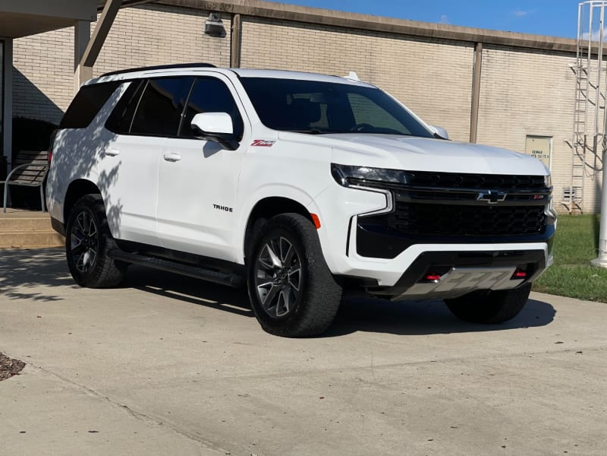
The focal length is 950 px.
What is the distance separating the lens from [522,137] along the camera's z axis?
86.8 ft

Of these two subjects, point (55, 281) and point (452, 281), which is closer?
point (452, 281)

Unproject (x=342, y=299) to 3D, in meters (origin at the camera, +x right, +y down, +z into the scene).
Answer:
(0.38, 0.70, 9.27)

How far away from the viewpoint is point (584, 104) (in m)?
27.2

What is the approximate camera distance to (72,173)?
9.38m

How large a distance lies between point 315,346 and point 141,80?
3.48 meters

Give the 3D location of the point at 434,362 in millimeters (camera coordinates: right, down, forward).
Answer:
(893, 914, 6492)

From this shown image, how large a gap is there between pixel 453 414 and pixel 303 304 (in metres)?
1.87

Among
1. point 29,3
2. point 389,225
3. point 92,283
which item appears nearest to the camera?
point 389,225

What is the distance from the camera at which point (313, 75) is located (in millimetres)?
8516

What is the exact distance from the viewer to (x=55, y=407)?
5.05 m

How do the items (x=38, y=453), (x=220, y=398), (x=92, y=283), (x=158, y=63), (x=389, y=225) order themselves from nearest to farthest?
(x=38, y=453) < (x=220, y=398) < (x=389, y=225) < (x=92, y=283) < (x=158, y=63)

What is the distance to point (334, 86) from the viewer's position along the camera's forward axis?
8406mm

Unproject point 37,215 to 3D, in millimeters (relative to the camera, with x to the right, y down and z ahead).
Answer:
(-3666, -173, 13109)

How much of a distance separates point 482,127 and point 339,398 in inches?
832

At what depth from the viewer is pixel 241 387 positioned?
563 cm

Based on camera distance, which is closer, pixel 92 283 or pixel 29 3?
pixel 92 283

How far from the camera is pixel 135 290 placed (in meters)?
9.33

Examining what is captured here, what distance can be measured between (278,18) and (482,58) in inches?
249

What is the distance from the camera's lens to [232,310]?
8352mm

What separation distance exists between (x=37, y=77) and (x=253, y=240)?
13.3m

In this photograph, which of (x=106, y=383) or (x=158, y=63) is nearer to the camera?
(x=106, y=383)

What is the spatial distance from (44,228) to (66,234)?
3.38 m
